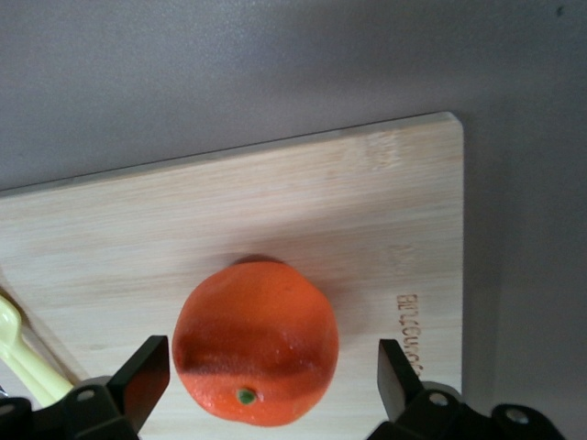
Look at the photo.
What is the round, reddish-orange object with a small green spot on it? An orange
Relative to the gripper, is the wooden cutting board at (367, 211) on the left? no
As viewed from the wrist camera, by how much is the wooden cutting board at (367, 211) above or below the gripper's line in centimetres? 6.8 centimeters up
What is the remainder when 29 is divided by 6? The remainder is 5
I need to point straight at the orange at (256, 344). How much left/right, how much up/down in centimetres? 0.5 centimeters to the left, 1.9 centimeters up
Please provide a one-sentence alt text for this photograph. An orange fruit rests on a pale wooden board between two black gripper fingers.
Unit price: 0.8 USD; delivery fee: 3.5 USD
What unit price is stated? The stated unit price is 0.8 USD.
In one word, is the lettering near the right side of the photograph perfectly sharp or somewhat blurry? Blurry
